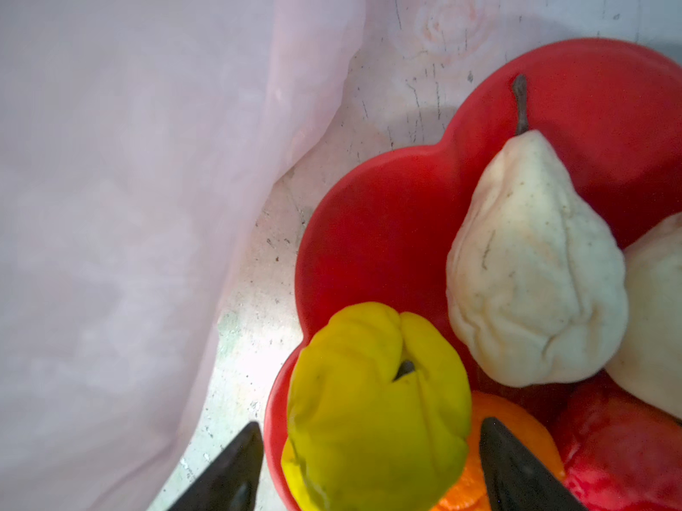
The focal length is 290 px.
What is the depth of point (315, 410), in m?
0.086
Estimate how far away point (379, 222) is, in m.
0.125
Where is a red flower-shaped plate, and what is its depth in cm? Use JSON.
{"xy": [372, 232], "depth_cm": 12.6}
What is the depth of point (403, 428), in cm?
8.2
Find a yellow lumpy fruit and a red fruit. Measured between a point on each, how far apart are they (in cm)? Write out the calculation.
Yellow lumpy fruit: at (372, 410), depth ~ 8.3 cm
Red fruit: at (645, 454), depth ~ 9.6 cm
Offset in the image plane ~ 9.3 cm
Depth offset = 9.6 - 8.3 = 1.3 cm
Straight-line distance = sqrt(offset in the image plane**2 + depth offset**2) = sqrt(9.3**2 + 1.3**2) = 9.4 cm
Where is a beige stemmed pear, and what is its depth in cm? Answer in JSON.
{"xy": [534, 276], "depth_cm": 9.3}
